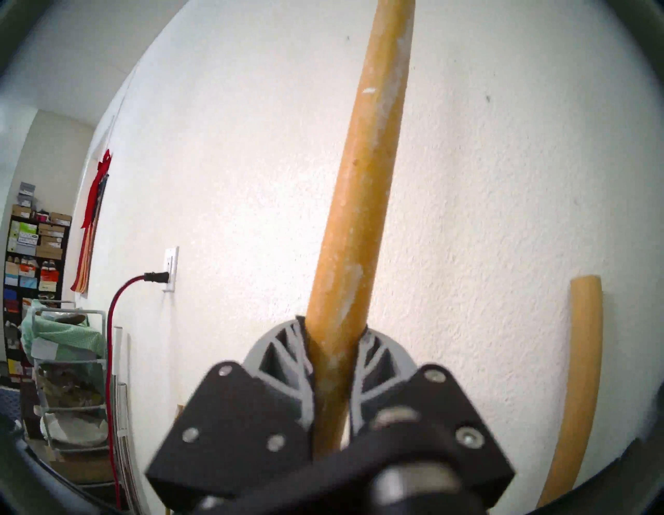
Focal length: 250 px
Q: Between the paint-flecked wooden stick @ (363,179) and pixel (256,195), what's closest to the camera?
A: paint-flecked wooden stick @ (363,179)
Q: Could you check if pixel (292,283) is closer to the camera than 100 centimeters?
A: Yes.
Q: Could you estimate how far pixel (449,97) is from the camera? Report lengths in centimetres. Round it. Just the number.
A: 30
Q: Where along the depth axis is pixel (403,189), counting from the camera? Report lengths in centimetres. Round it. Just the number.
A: 32
